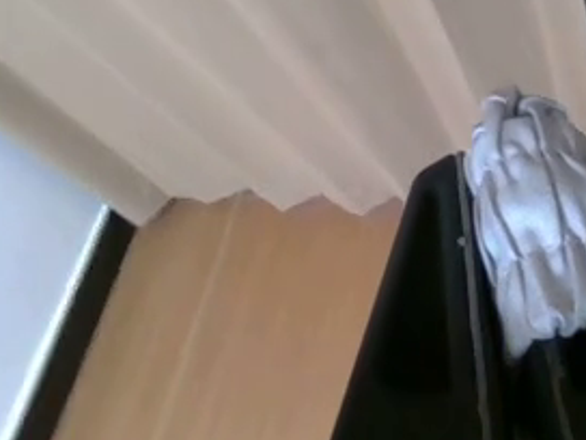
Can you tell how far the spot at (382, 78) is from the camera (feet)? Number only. 3.7
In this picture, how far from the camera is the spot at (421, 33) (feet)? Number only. 3.1
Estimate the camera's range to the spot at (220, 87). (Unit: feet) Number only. 4.0
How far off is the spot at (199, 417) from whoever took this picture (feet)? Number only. 5.2
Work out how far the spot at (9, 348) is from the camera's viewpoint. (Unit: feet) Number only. 5.4
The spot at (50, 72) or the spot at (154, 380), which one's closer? spot at (50, 72)
